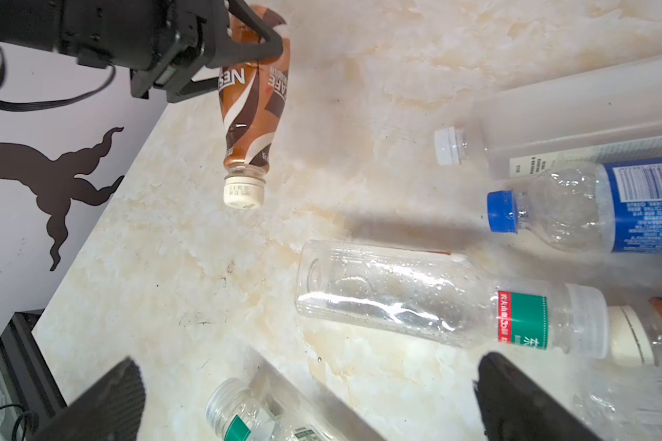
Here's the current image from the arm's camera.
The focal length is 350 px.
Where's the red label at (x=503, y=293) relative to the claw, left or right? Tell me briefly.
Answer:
Right for the red label at (x=503, y=293).
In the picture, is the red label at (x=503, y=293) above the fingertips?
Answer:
Yes.
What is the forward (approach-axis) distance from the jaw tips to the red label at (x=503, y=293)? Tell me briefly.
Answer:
10.8 centimeters or so.
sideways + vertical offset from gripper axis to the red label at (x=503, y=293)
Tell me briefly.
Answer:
Go 13.0 centimeters right and 7.9 centimeters down.
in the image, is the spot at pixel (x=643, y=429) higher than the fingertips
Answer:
No.
